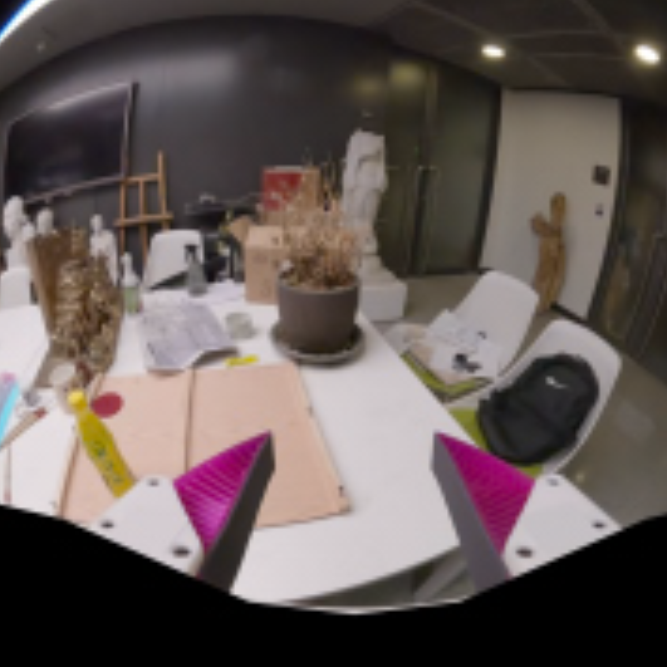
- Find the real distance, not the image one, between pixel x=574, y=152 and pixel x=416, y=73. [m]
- 1.996 m
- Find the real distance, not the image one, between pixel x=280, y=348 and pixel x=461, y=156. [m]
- 3.654 m
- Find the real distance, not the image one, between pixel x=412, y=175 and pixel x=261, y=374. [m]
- 3.178 m
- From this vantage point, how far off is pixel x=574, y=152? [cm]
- 250.0 cm
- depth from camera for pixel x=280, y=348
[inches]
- 34.9 in
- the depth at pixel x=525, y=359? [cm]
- 116.1 cm
